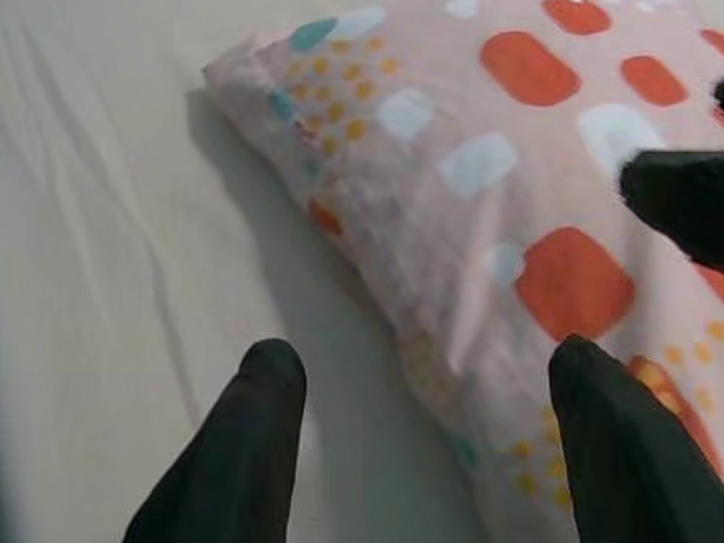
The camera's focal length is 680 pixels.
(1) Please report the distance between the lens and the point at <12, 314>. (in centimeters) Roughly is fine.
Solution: Along the camera's viewing axis, the point at <12, 314> is 43 centimeters out.
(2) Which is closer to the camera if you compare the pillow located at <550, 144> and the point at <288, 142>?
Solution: Checking the pillow located at <550, 144> against the point at <288, 142>, the one with less depth is the pillow located at <550, 144>.
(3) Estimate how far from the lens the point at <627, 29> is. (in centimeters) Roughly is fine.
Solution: The point at <627, 29> appears at a camera distance of 42 centimeters.
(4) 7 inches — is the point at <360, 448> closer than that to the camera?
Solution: No.
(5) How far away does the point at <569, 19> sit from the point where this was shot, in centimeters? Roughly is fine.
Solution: The depth of the point at <569, 19> is 42 centimeters.
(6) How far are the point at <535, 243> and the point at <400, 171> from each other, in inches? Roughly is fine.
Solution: The segment joining the point at <535, 243> and the point at <400, 171> has a length of 3 inches.
